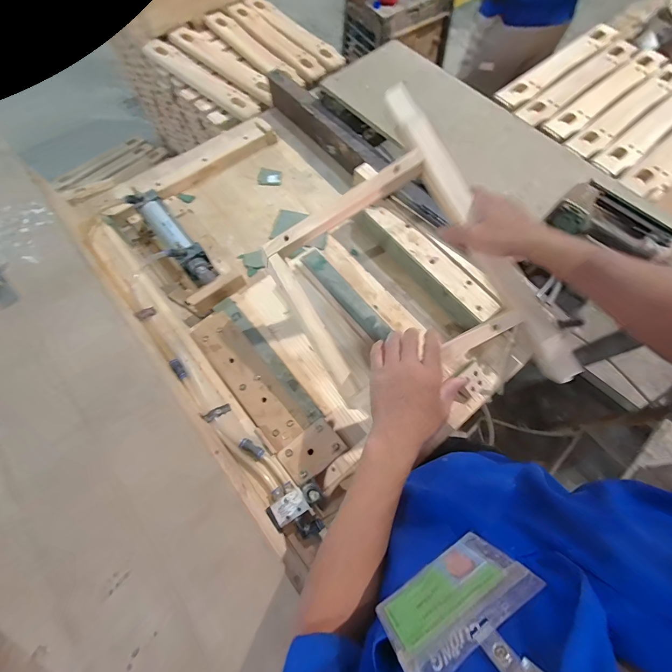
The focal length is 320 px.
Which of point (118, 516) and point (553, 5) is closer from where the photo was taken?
point (118, 516)

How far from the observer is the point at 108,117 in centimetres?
181.9

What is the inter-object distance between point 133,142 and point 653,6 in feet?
7.266

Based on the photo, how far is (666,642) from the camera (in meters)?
0.149

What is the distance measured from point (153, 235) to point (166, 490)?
1.930 feet

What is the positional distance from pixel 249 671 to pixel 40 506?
0.335 metres

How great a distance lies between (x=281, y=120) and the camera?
905 mm

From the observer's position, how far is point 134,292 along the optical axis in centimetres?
61.7

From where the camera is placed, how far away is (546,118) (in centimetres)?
79.6

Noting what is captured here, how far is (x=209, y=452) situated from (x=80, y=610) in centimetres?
22.4

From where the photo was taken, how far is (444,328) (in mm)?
708

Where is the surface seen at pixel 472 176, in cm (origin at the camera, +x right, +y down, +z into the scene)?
(30.5, -35.7, 71.1)

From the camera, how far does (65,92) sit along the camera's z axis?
168.8 cm

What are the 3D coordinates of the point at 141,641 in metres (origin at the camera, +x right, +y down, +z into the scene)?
(-0.232, 0.364, 0.379)

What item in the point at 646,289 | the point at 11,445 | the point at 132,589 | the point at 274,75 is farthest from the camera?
the point at 274,75

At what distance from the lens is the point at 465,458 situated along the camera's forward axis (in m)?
0.474

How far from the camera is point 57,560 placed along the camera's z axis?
1.322 ft

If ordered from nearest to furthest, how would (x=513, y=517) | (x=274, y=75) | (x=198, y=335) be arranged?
1. (x=513, y=517)
2. (x=198, y=335)
3. (x=274, y=75)

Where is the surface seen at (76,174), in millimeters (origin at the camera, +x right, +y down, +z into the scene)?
(-1196, -745, 1463)

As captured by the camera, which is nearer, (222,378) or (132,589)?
(132,589)

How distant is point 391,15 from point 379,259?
148.5 centimetres

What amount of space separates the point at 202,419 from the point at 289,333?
9.52 inches

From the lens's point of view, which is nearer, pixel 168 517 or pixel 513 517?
pixel 513 517
